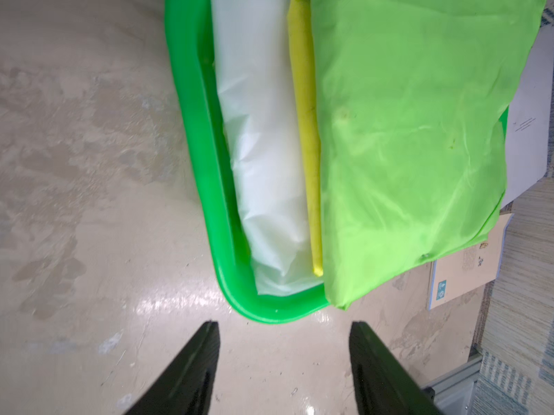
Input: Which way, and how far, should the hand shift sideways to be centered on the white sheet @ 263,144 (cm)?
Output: Left 2.1 cm
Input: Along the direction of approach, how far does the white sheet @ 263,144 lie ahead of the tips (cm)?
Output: 12.1 cm
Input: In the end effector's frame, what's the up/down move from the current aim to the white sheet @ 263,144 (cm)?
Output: Up 4.4 cm
